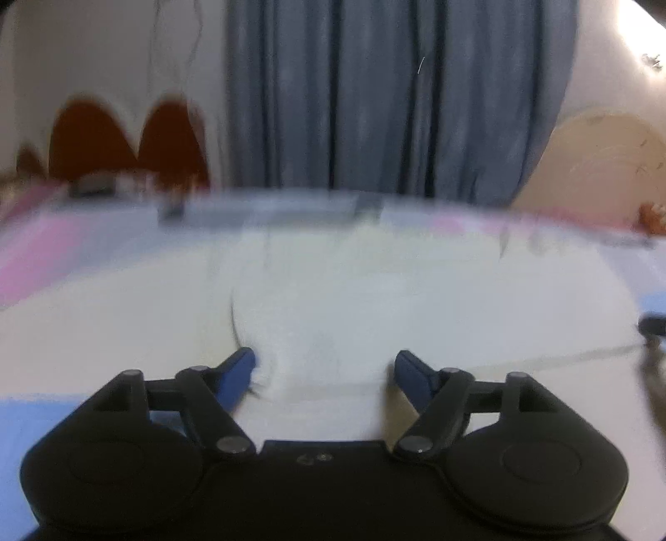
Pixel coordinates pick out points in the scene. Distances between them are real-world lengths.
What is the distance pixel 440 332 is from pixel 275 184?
104.7 cm

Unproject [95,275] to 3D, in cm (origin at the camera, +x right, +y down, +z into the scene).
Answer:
(-21.5, -0.9, 23.2)

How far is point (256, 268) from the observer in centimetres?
24.2

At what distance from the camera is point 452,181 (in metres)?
1.06

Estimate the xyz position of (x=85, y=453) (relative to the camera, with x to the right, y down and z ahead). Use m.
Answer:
(-0.053, 0.038, 0.046)

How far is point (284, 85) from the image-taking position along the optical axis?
89.6cm

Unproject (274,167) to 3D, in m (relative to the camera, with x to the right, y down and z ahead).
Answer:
(-0.186, -0.436, 1.074)

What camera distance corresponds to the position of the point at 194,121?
1005 millimetres

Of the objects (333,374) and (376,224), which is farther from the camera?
(376,224)

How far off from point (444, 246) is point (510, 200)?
1.02 meters

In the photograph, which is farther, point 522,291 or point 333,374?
point 522,291

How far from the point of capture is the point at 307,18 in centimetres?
76.2

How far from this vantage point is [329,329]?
0.19 m

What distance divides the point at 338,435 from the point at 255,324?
0.298 feet

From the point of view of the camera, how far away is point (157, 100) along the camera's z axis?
954 millimetres

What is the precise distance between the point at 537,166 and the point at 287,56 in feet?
3.54

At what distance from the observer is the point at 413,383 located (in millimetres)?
116

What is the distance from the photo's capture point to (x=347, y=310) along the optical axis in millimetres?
205

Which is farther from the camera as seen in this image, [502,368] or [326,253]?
[326,253]

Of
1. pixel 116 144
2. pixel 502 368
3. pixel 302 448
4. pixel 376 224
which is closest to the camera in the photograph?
pixel 302 448

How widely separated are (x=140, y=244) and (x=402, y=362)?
273 mm

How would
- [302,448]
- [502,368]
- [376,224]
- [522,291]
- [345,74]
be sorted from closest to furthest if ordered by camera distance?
[302,448], [502,368], [522,291], [376,224], [345,74]

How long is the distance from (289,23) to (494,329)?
3.638 ft
